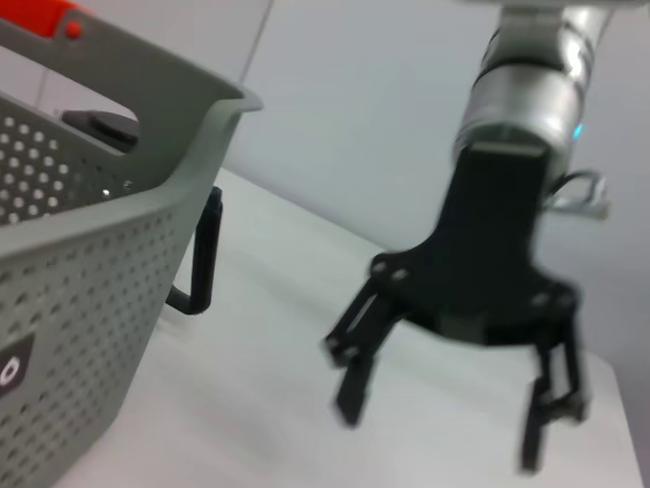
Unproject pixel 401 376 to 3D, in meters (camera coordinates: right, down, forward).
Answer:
(0.063, 0.109, 0.577)

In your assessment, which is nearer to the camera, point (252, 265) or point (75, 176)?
point (75, 176)

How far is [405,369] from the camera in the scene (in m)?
0.594

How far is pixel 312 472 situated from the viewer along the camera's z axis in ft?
1.351

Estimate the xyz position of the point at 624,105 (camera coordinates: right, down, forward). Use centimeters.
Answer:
(33.7, -15.7, 79.3)

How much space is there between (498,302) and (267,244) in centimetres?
43.5

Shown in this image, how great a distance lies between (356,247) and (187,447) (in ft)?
1.625

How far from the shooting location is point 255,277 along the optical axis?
64.5cm

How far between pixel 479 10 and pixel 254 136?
326mm

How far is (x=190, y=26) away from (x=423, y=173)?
35.6 cm

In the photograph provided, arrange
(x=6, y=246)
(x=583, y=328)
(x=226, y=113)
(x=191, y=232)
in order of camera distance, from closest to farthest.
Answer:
(x=6, y=246), (x=226, y=113), (x=191, y=232), (x=583, y=328)

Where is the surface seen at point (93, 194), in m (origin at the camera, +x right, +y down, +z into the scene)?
(-0.128, -0.027, 0.391)

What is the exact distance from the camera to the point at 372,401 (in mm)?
518

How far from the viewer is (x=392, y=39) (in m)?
0.859

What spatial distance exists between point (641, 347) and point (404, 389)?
41.7cm

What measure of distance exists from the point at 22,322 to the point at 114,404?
14.2cm

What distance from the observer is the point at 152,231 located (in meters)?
0.287

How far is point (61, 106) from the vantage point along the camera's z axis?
627mm

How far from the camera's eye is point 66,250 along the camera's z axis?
0.226 metres

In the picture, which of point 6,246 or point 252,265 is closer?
point 6,246

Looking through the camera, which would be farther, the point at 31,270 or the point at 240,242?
the point at 240,242

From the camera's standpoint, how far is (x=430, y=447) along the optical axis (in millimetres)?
492

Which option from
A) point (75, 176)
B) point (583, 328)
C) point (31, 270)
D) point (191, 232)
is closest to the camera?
point (31, 270)
